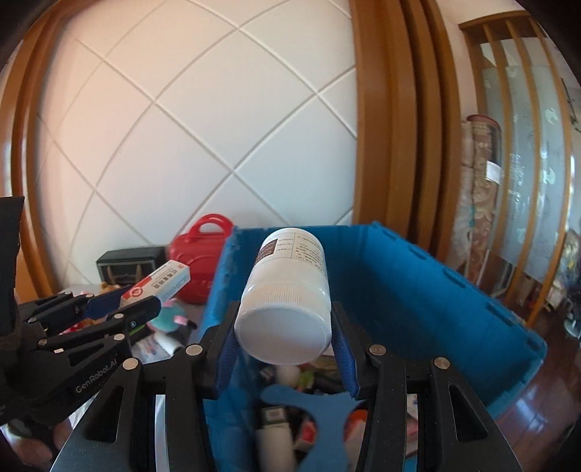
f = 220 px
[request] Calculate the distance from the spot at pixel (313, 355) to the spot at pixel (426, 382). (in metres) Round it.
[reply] 0.06 metres
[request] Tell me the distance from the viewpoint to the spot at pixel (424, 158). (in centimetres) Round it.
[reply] 65 centimetres
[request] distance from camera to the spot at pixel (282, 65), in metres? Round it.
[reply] 0.59 metres
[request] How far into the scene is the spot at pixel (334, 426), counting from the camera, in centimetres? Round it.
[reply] 22 centimetres
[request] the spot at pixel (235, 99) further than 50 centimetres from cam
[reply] Yes
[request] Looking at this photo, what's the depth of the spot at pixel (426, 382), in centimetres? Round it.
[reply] 6 centimetres
